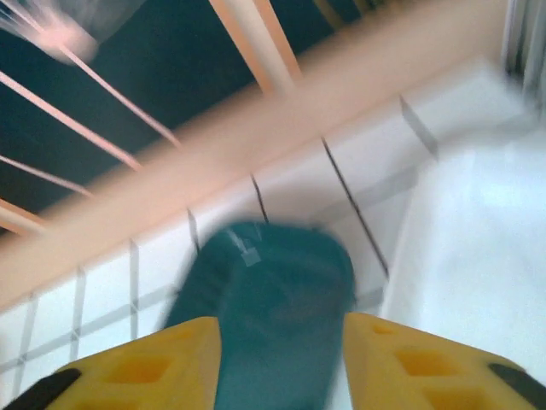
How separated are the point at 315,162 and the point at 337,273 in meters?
0.145

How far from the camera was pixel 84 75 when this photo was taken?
0.946 feet

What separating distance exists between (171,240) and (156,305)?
3.42 inches

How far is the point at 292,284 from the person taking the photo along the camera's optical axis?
0.345 m

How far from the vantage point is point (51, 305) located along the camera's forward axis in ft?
1.614

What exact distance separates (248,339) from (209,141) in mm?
214

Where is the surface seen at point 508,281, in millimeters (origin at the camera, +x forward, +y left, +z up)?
(269, -190, -59)

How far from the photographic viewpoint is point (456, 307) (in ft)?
0.905

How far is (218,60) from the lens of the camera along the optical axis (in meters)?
0.307

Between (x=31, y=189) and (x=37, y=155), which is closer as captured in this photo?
(x=37, y=155)

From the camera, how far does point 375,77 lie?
0.362 m

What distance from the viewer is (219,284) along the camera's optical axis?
365mm

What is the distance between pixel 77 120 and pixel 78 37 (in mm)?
82

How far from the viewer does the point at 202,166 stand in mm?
400

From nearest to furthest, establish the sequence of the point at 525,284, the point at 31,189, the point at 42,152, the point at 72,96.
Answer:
the point at 525,284
the point at 72,96
the point at 42,152
the point at 31,189

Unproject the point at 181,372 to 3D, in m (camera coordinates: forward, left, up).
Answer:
(0.062, 0.017, -0.030)

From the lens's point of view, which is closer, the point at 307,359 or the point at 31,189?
the point at 307,359

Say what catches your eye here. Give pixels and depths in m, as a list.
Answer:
- white container (477, 256): 0.287 m
- teal container (273, 316): 0.338 m
